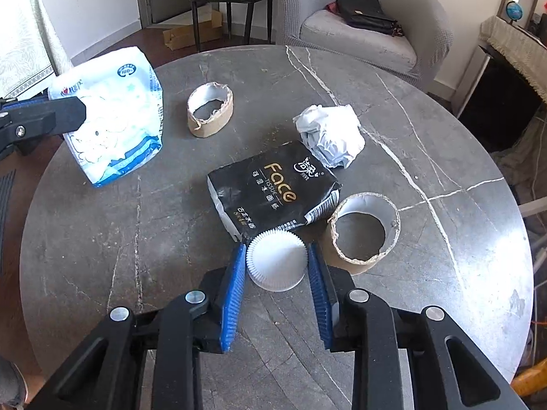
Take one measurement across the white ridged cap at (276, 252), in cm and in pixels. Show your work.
Real size: about 3.2 cm
Edges: (276, 229), (276, 292)
Apparent size = 292 - 229 = 63 px
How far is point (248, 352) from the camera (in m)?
0.112
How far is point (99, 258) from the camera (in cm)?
13.3
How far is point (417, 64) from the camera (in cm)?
81.2
